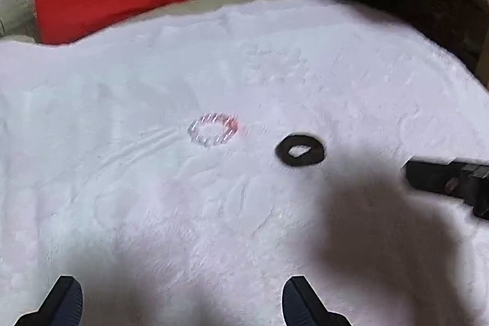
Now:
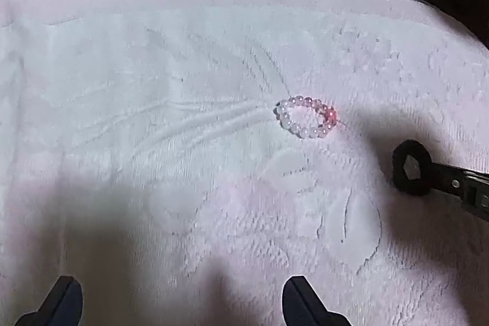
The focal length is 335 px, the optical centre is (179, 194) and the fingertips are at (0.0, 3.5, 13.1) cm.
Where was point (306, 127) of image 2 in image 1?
[212, 137]
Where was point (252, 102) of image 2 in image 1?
[172, 127]
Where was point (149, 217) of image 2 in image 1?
[97, 221]
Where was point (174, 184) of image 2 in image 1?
[113, 195]
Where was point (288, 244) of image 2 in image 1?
[194, 223]
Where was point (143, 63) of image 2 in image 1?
[94, 113]
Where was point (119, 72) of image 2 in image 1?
[77, 124]
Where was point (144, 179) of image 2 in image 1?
[93, 196]
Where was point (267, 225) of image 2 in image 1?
[180, 212]
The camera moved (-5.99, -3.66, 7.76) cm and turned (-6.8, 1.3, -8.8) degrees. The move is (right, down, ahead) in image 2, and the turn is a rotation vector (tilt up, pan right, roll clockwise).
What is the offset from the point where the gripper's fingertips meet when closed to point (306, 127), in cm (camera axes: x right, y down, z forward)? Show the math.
Same point in image 1: (212, 137)
Lens distortion: too large to triangulate
Depth ~ 23.7 cm
Right of the camera ~ 9.6 cm
Down from the camera ~ -5.0 cm
From the fingertips = (right, down, depth) - fingertips = (9.6, -5.0, 23.7) - (0.0, 3.5, 13.1) = (9.6, -8.5, 10.6) cm
If I closed now, would that point be between the fingertips? no
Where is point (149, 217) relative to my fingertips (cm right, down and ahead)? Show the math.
Same point in image 1: (97, 221)
Lens distortion: small
With the camera's turn undone = (97, 221) rotated by (6.8, -1.3, 8.8) degrees = (89, 168)
Disparity in x = 89 - 149 = -60 px
Pixels from centre = 89 - 179 = -90 px
Depth = (focal length * move right - pixels from centre * move ahead) / disparity = (335 * (-5.99) - (-90) * 7.76) / (-60) = (-2006.65 - (-698.4)) / (-60) = -1308.25 / (-60) = 21.8 cm
Right of the camera = (x - centre x) * depth / focal length = (149 - 179) * 21.8 / 335 = -2.0 cm
Down from the camera = (y - centre y) * depth / focal length = (217 - 194) * 21.8 / 335 = 1.5 cm
From the fingertips = (right, down, depth) - fingertips = (-2.0, 1.5, 21.8) - (0.0, 3.5, 13.1) = (-2.0, -2.0, 8.7) cm
If I closed now, would that point be between the fingertips? no
